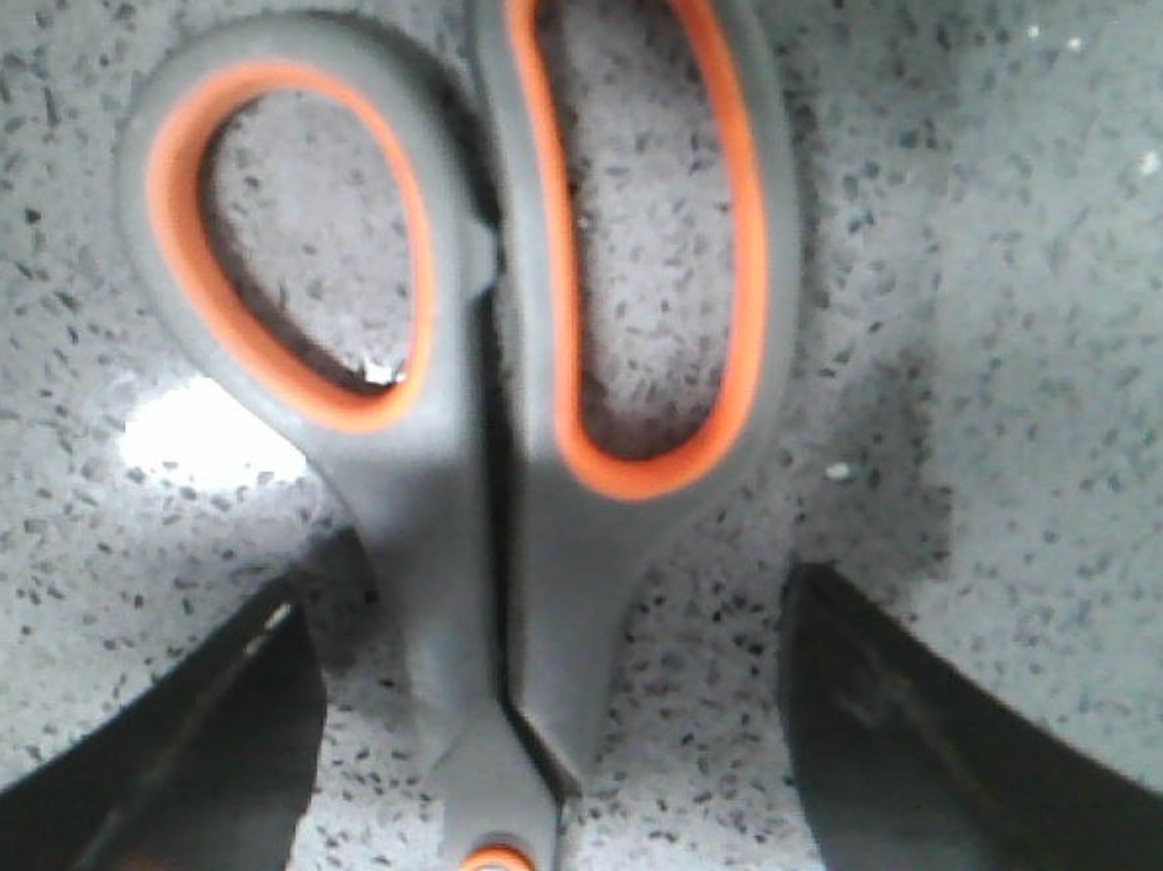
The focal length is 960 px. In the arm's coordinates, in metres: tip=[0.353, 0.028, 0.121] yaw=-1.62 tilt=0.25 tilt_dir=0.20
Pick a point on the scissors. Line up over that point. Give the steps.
Scissors: at (508, 597)
Going straight down, the gripper lands at: (554, 636)
Error right in the image ≈ -0.006 m
Error up in the image ≈ 0.004 m
Image right, in the arm's axes = (cos(yaw), sin(yaw)) = (cos(-1.62), sin(-1.62)) = (-0.049, -0.999)
Image up, in the arm's axes = (-sin(yaw), cos(yaw)) = (0.999, -0.049)
Move = error right × image right + error up × image up = -0.006 × (-0.049, -0.999) + 0.004 × (0.999, -0.049) = (0.004, 0.006) m
New position = tip + move = (0.353, 0.028) + (0.004, 0.006) = (0.357, 0.034) m
Length of the move = √(0.004² + 0.006²) = 0.007 m
Lined up already (within 0.02 m)? 0.007 < 0.02, so yes
